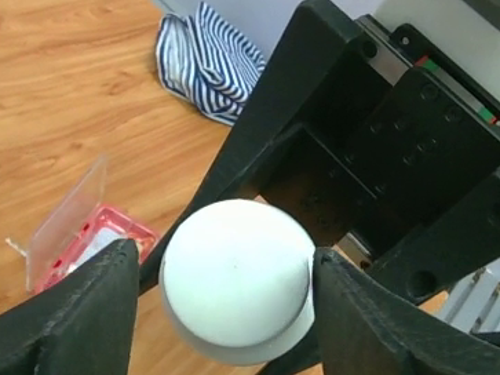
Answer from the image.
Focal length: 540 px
### Determine whether the white cap at pixel column 236, row 264 is wider than 0.02 meters. Reply YES or NO.
YES

### Compare the depth of the white cap at pixel column 236, row 264 and the striped cloth at pixel column 211, row 66. Which is farther?
the striped cloth

